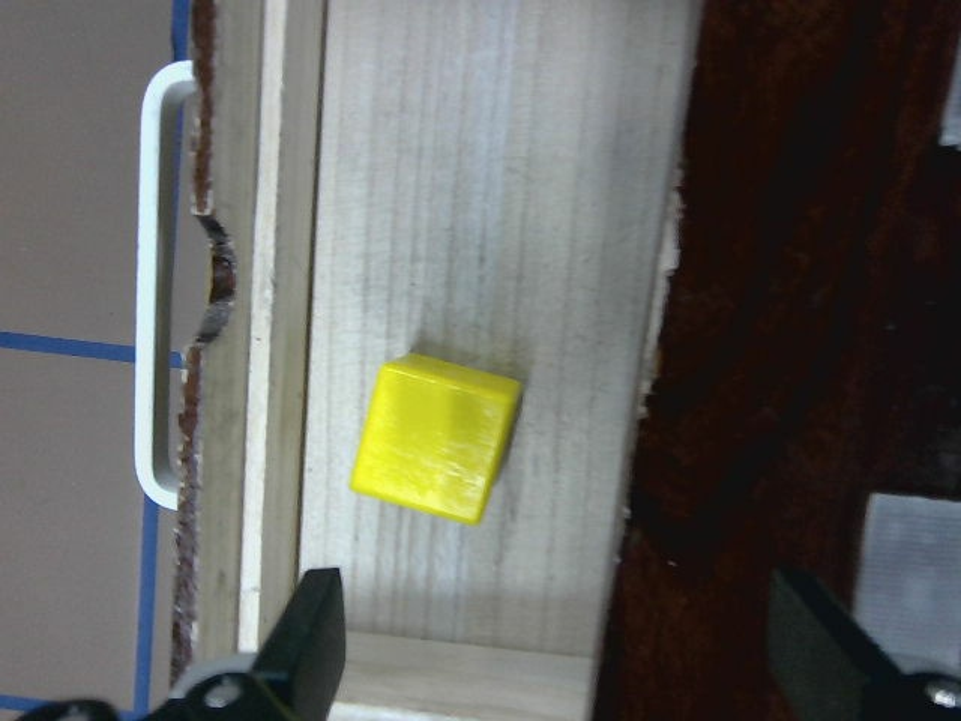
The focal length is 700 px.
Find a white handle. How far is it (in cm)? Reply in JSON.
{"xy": [171, 86], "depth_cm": 24.8}
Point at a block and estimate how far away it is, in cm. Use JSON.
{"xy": [439, 424], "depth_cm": 24.1}
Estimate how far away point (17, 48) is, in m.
0.404
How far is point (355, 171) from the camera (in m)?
0.283
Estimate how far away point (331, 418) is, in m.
0.296
